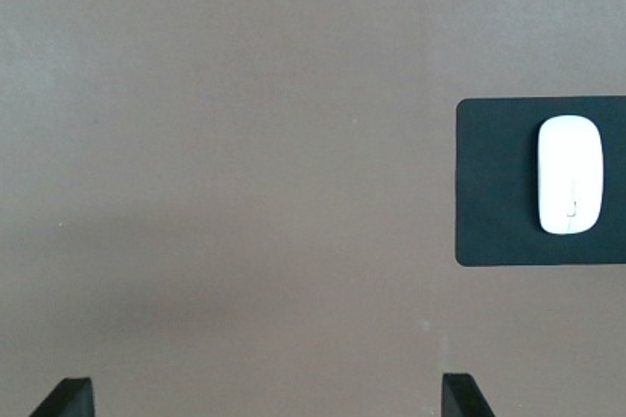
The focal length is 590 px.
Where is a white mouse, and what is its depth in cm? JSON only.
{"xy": [570, 146], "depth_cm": 53.9}
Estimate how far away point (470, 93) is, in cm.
55.2
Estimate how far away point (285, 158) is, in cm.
56.5
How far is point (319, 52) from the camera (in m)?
0.55
